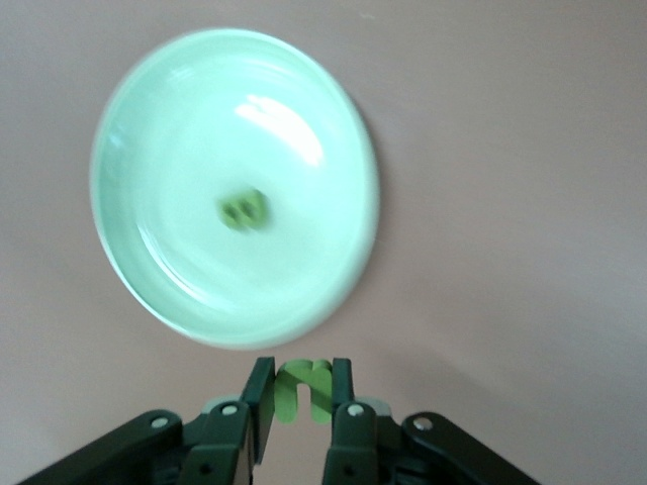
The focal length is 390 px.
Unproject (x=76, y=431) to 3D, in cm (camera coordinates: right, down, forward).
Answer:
(-22.2, 16.4, 34.4)

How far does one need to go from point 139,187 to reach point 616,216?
1.009 ft

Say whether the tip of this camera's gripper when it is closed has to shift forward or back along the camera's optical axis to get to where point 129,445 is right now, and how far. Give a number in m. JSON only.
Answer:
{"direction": "back", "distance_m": 0.065}

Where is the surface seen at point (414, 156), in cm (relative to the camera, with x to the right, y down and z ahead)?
(5.4, -5.6, 24.0)

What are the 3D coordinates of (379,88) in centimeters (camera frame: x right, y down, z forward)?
(3.3, -9.8, 24.1)

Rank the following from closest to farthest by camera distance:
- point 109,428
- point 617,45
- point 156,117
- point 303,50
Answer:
point 617,45 → point 303,50 → point 156,117 → point 109,428

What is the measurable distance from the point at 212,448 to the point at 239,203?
188 mm

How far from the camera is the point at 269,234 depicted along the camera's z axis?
0.877 ft

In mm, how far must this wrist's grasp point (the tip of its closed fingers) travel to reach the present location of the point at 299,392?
111

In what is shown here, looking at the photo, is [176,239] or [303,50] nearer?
[303,50]

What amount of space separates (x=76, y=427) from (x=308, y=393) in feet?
0.752

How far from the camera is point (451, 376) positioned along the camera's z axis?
0.250 meters

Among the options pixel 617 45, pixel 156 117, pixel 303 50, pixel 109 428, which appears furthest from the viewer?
pixel 109 428

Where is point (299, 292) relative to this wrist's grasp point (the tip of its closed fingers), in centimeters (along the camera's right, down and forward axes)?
(-0.7, -3.2, 9.5)

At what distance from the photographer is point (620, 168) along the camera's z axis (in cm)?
21.3

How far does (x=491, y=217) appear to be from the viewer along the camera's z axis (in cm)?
23.3

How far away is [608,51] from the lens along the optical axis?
0.684 ft

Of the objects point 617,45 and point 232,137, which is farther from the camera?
point 232,137

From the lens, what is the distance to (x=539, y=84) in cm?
21.8

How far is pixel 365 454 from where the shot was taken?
91mm

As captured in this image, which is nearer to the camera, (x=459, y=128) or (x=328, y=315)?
(x=459, y=128)

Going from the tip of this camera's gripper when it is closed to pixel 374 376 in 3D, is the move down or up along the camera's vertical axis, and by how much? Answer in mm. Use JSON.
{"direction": "down", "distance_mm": 25}

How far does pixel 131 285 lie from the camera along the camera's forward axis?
275 millimetres

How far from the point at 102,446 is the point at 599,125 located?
0.866 ft

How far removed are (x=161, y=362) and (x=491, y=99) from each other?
0.986 feet

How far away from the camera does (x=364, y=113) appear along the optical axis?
24.5 centimetres

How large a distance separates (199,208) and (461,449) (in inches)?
9.20
